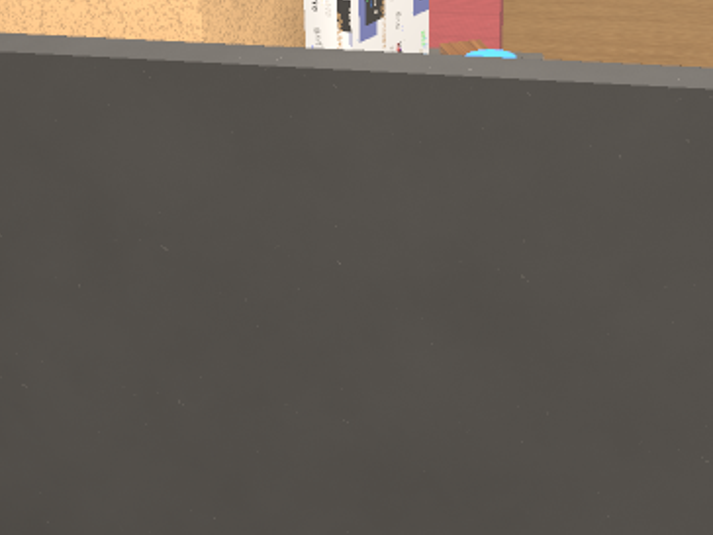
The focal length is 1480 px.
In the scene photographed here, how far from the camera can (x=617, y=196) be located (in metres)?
0.477

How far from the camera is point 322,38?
3.137 ft

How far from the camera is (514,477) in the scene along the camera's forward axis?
0.534 metres

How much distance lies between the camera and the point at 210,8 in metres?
0.843

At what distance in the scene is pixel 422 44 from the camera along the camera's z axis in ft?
3.336
